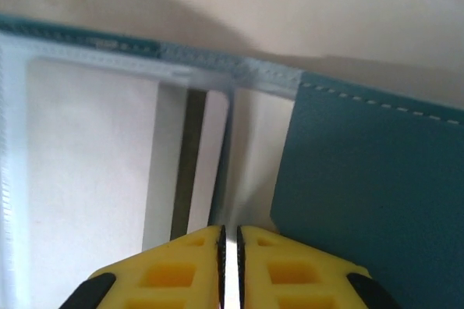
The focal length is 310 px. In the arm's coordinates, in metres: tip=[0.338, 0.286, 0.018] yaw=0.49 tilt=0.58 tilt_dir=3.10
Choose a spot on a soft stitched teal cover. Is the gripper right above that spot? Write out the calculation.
Soft stitched teal cover: at (378, 188)
Going straight down, the gripper lands at: (233, 240)
Error right in the picture ≈ 0.039 m
Error up in the picture ≈ 0.024 m
Picture right, in the arm's axes = (cos(yaw), sin(yaw)) = (cos(0.49), sin(0.49)) = (0.882, 0.471)
Picture up, in the arm's axes = (-sin(yaw), cos(yaw)) = (-0.471, 0.882)
Move = error right * picture right + error up * picture up = 0.039 * (0.882, 0.471) + 0.024 * (-0.471, 0.882) = (0.023, 0.040) m
Target = tip + move = (0.338, 0.286) + (0.023, 0.040) = (0.361, 0.326) m
Distance to move = sqrt(0.023^2 + 0.040^2) = 0.046 m
Lined up (within 0.02 m)? 0.046 >= 0.02, so no
